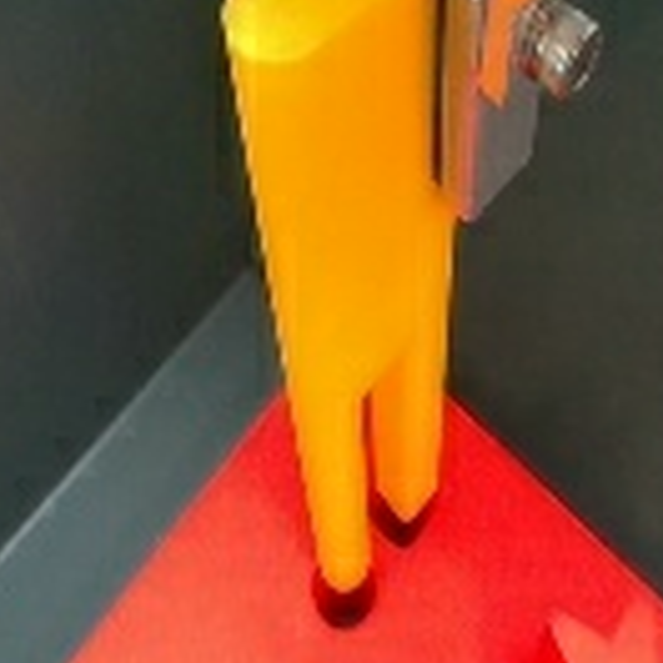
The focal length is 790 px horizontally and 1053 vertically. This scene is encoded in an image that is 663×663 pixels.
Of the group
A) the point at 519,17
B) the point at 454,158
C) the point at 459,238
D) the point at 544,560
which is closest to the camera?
the point at 519,17

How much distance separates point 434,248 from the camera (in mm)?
164

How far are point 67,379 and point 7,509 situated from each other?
0.039 m

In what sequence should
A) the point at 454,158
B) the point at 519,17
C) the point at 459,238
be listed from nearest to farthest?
1. the point at 519,17
2. the point at 454,158
3. the point at 459,238

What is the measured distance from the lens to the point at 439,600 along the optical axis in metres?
0.223

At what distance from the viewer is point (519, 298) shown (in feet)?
0.864

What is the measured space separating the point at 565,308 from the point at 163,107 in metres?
0.148

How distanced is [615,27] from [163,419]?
0.633ft

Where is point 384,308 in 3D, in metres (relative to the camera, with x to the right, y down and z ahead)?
(0.011, -0.004, 0.164)

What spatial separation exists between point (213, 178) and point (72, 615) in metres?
0.126

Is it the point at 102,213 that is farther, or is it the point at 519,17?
the point at 102,213

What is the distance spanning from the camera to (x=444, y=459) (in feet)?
0.788

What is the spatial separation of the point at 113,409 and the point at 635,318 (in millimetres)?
190

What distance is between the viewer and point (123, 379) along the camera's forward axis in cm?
30.3

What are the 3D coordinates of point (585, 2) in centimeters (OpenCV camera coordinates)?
(8.1, -7.8, 23.9)

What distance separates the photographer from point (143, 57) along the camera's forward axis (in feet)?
0.872

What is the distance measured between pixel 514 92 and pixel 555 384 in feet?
0.485

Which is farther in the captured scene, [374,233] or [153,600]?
[153,600]

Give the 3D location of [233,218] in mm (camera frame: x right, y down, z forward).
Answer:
(-38, -34, 316)

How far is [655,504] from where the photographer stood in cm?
24.5

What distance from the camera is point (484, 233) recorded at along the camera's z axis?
0.268m

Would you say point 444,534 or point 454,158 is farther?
point 444,534

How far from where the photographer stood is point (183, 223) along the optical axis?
300mm
